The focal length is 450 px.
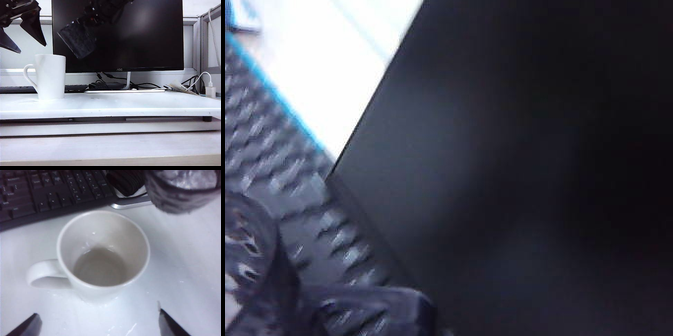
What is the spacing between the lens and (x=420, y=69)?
258mm

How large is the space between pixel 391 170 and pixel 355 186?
0.040 metres

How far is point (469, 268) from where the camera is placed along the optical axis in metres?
0.263

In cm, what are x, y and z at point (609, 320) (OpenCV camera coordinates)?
(7.7, 7.3, 21.1)

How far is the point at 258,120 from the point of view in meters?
0.434

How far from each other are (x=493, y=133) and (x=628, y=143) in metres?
0.070

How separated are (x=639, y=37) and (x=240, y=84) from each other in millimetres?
401

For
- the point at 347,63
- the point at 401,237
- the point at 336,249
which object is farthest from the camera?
the point at 347,63

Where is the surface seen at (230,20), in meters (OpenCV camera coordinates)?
(-0.293, -0.199, 0.621)

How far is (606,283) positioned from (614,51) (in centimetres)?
10.6

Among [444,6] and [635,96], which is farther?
[444,6]

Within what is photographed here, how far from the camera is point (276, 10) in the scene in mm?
632

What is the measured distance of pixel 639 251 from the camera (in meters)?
0.195

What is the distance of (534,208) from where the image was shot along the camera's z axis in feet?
0.741

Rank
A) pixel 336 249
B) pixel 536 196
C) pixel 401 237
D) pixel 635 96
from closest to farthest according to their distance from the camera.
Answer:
pixel 635 96, pixel 536 196, pixel 401 237, pixel 336 249

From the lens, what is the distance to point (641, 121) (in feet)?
0.601

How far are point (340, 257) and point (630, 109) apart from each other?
0.875 feet

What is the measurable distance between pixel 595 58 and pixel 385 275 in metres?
0.260

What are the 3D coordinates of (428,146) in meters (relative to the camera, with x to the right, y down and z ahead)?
(-0.012, -0.013, 0.266)

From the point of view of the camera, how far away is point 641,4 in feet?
0.572

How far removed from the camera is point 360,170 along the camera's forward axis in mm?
311

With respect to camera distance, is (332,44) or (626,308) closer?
(626,308)

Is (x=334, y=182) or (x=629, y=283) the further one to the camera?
(x=334, y=182)
